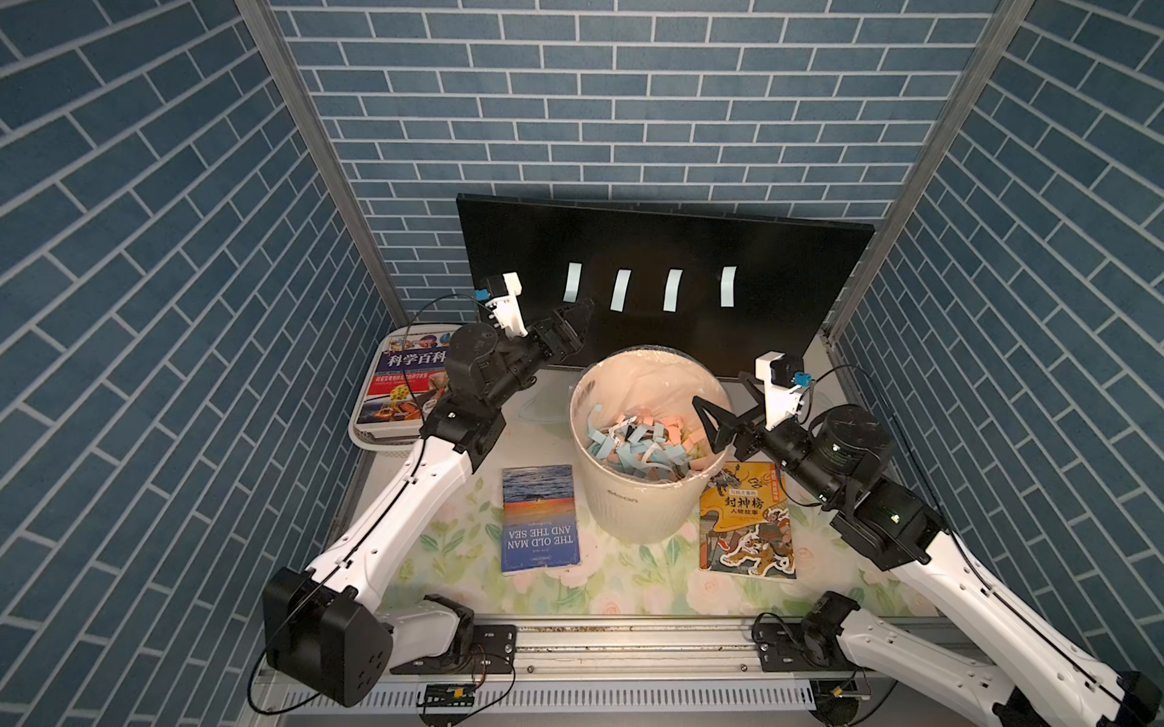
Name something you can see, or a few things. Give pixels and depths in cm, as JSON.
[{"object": "pile of discarded sticky notes", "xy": [642, 446], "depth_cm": 85.7}]
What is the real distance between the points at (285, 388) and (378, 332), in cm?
35.4
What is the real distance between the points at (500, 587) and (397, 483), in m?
0.436
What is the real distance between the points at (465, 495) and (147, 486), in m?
0.484
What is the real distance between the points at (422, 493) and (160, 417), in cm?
38.0
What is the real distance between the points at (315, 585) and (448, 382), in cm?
23.1
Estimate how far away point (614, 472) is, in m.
0.641
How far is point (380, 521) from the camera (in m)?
0.445
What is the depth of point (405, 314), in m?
1.199
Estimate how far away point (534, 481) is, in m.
0.936
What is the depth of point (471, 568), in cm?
83.7
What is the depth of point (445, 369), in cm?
50.5
